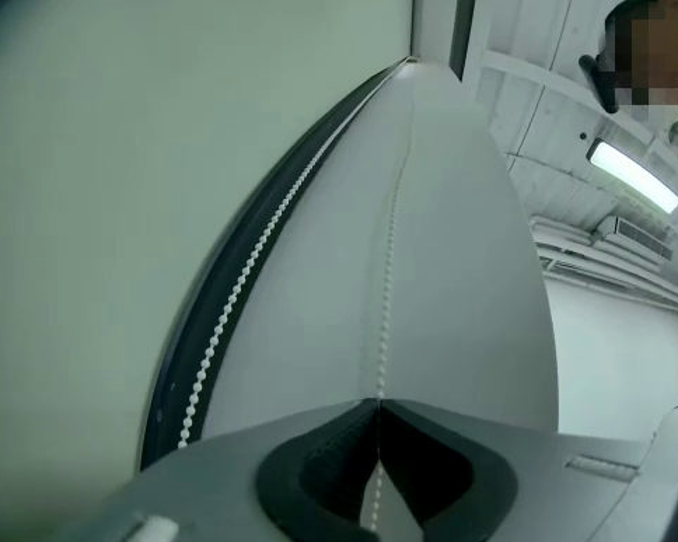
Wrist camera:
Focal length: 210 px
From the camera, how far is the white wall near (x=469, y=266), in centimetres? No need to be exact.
14 centimetres
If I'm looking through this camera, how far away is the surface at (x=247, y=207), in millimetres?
168 millimetres
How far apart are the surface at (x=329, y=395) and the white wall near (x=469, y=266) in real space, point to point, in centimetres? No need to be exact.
13 centimetres
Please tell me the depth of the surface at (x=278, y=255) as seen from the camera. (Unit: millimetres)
175 millimetres
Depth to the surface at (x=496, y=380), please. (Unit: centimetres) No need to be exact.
10 centimetres
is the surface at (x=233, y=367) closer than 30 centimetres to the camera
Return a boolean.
true
